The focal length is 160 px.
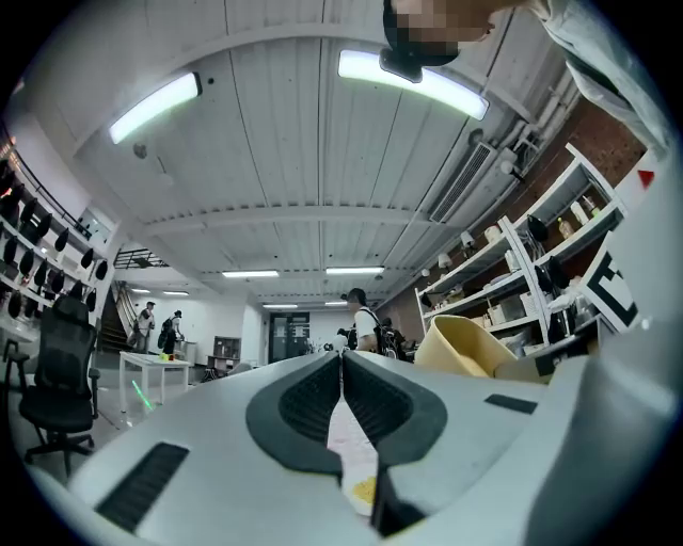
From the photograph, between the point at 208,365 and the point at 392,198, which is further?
the point at 208,365

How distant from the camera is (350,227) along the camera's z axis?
277.7 cm

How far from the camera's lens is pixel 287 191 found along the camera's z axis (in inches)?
77.90

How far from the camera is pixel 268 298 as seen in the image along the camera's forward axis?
208.85 inches

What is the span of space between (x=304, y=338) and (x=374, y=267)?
354.8cm

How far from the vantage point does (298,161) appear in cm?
161.4

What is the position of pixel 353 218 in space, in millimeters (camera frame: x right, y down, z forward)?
(178, -791, 2239)

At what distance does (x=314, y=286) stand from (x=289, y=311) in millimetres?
1435

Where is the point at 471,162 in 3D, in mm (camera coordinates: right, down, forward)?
(1506, -1287, 1351)

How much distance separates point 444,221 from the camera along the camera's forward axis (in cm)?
227.0

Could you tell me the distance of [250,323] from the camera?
4804 millimetres

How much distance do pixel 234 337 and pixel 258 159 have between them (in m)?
4.935

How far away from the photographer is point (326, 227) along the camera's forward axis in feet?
8.920

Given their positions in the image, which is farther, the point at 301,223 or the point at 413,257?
the point at 413,257

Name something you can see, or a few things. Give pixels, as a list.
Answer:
- container [464,347]

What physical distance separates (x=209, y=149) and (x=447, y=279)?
3609mm

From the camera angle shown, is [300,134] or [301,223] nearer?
[300,134]

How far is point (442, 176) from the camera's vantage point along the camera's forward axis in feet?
5.965
